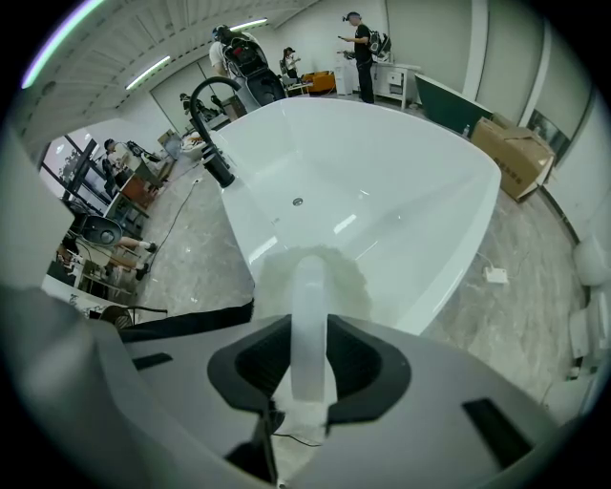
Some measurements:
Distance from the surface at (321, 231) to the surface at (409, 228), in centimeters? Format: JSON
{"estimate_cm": 42.5}

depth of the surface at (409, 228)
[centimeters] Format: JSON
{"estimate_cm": 57.5}

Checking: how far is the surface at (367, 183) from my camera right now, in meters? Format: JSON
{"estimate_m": 0.746}

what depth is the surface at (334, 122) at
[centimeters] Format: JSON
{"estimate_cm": 66.5}

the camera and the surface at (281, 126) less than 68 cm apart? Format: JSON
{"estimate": false}

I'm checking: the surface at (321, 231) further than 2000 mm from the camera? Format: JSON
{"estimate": false}

